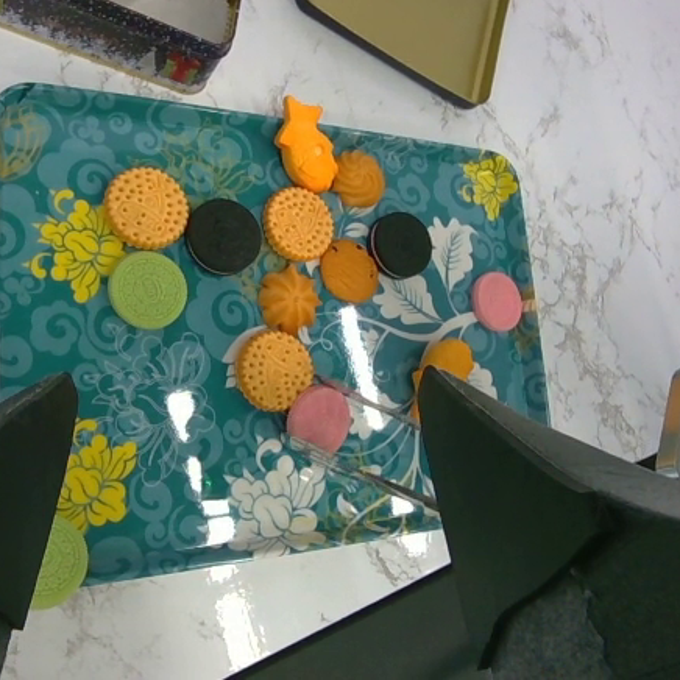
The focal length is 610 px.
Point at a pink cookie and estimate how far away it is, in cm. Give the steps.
Position in the image: (322, 417)
Edge pixels: (308, 442), (335, 389)
Size in pixels = sqrt((335 - 308)^2 + (442 - 389)^2) = 59 px
Actual size: about 3.6 cm
Depth = focal length * actual size / size in pixels = 610 * 3.6 / 59 = 37.2 cm
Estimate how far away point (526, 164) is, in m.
0.500
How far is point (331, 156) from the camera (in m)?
0.396
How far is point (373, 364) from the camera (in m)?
0.402
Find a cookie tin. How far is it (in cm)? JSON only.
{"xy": [69, 7], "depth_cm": 32.3}
